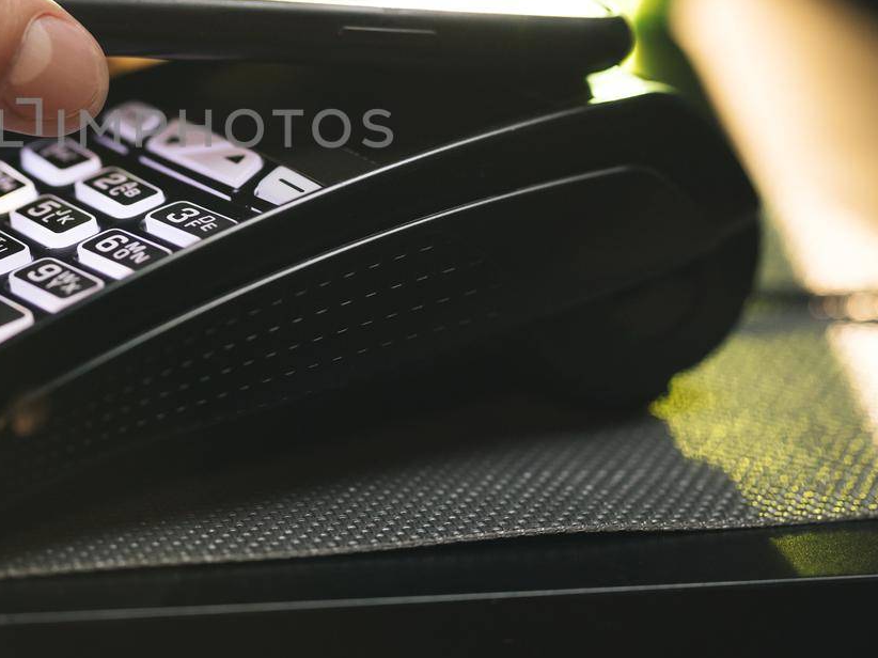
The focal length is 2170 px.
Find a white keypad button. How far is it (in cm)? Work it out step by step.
Location: (205, 154)
Opposite edges: (152, 135), (260, 172)
Size in pixels = √((260 - 152)² + (172 - 135)²) = 114 px
Real size ≈ 1.8 cm
Distance = focal length · real size / size in pixels = 2170 · 1.8 / 114 = 34.3 cm
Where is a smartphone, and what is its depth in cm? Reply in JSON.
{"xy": [342, 1], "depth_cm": 33.0}
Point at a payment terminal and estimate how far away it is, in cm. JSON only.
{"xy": [233, 283], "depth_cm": 30.9}
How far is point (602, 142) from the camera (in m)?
0.33
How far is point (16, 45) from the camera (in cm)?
32.5
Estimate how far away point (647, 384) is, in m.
0.35
